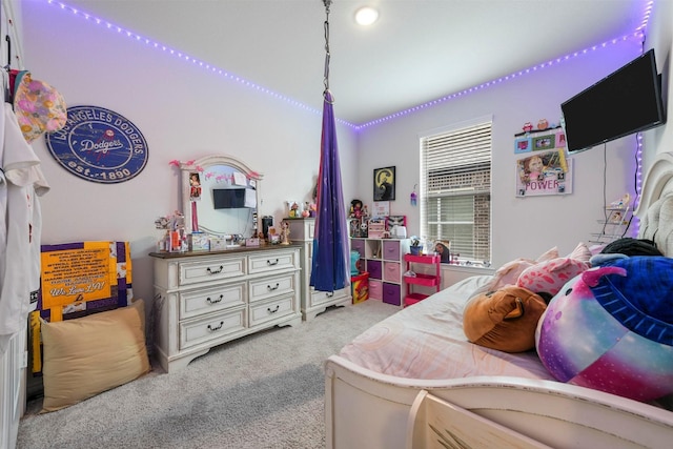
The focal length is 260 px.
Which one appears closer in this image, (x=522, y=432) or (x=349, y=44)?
(x=522, y=432)

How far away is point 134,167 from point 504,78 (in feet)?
12.4

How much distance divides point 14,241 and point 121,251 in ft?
4.26

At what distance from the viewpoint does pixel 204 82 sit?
103 inches

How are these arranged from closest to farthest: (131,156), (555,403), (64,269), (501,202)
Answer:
(555,403) < (64,269) < (131,156) < (501,202)

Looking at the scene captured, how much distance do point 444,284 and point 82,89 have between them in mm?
3959

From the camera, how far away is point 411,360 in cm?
101

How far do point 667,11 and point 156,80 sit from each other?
358cm

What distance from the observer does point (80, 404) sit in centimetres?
163

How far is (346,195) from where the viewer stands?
416cm

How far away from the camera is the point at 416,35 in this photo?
2.17m

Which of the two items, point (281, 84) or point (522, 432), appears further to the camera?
point (281, 84)

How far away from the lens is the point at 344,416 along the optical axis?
3.30 feet

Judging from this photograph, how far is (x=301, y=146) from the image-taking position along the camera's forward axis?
11.4 ft

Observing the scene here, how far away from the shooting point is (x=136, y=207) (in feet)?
7.28

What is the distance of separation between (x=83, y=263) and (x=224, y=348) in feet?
4.10

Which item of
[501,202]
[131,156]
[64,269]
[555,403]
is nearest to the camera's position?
[555,403]

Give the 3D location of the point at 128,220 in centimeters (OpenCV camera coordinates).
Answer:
(-173, -3, 218)

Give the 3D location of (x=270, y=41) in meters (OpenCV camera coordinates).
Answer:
(-0.57, -1.58, 2.26)

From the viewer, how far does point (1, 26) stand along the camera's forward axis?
1.08 metres

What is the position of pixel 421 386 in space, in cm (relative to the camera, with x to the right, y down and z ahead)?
(27, 51, 83)

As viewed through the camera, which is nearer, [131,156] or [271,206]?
[131,156]

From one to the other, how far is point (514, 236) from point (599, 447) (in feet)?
8.97
